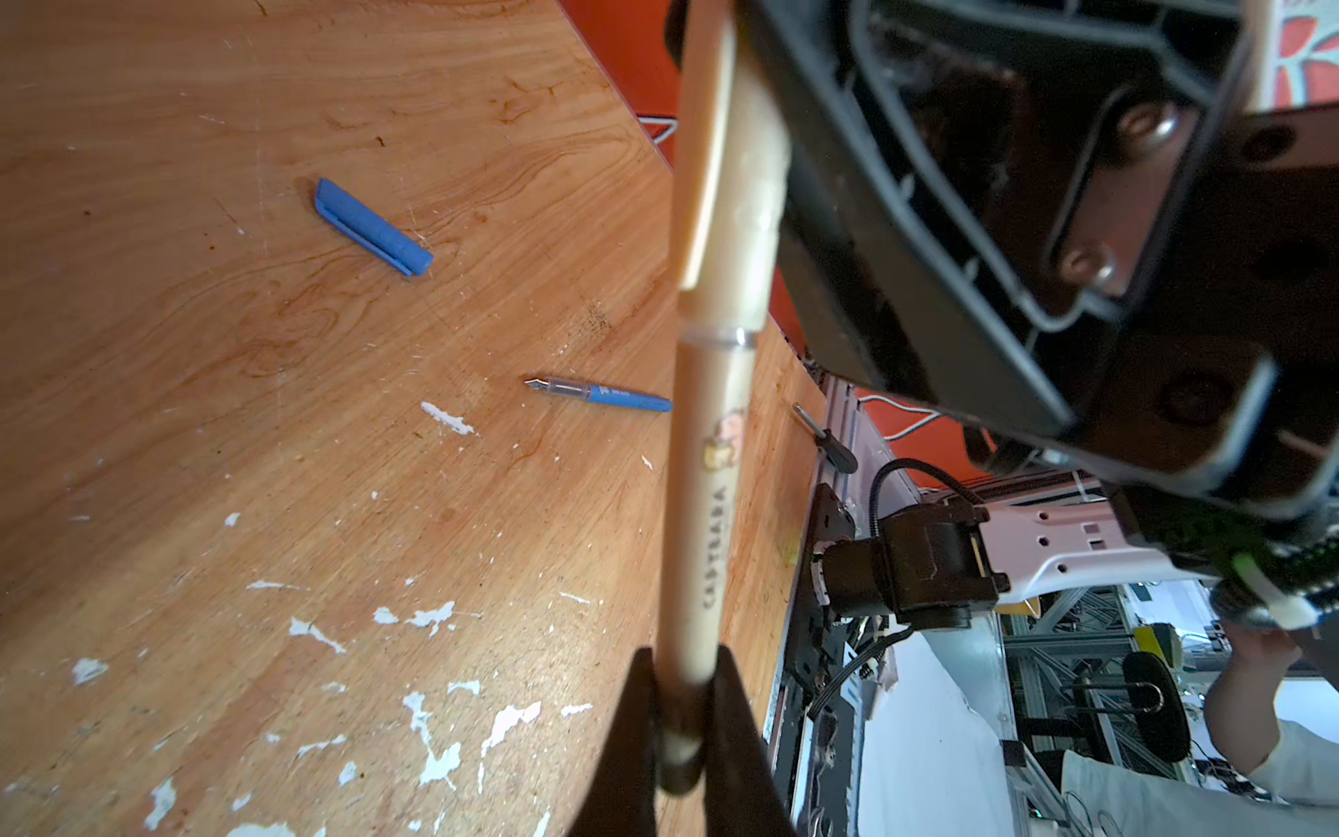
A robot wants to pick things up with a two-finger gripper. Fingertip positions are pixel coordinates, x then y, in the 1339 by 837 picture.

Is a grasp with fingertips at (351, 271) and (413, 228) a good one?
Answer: Yes

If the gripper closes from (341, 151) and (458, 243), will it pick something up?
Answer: No

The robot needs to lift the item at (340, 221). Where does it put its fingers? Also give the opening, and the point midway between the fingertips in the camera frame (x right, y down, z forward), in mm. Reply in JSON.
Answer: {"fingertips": [[297, 188], [432, 279]], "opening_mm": 69, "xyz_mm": [-165, -82, 249]}

